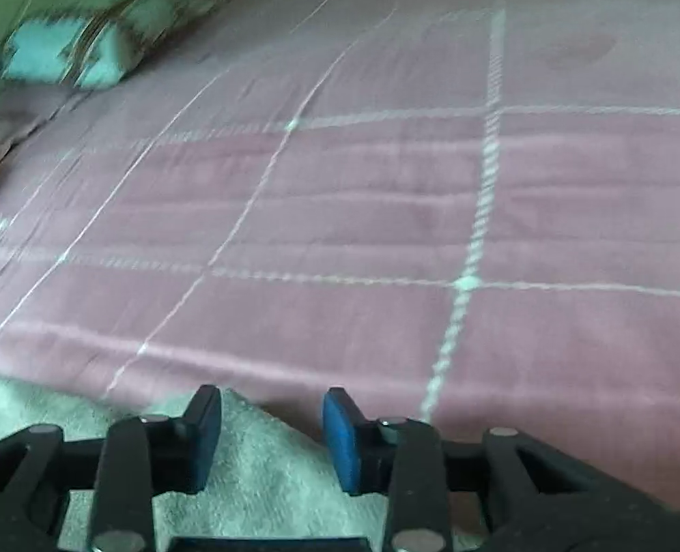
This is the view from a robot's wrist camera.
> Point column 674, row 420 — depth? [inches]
4.9
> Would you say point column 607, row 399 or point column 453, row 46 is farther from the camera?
point column 453, row 46
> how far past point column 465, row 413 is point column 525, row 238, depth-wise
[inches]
1.9
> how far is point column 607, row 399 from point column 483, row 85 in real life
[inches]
8.8
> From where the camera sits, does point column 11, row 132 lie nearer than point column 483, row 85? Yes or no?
no
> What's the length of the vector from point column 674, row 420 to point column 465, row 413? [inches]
2.7
